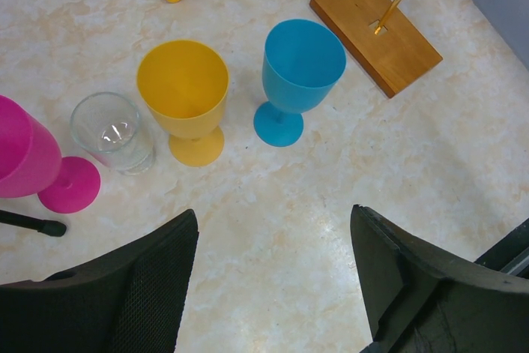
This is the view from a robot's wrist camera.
Q1. To drag a cursor across this photo from the yellow goblet at (183, 71) to the blue goblet at (304, 53), which way would you move the mouse, left or right?
A1. right

Q2. If a robot told to pick up whichever of the pink goblet at (13, 139) or the yellow goblet at (183, 71) is on the left grabbed the wrong one, which did it grab?
A2. the yellow goblet

Q3. Scanning the photo from left to right, which object comes up first: the pink goblet at (13, 139) or the blue goblet at (304, 53)?
A3. the pink goblet

Q4. Which of the pink goblet at (13, 139) or the yellow goblet at (183, 71) would a wiper moving upward from the image's bottom border reach sooner?
A4. the pink goblet

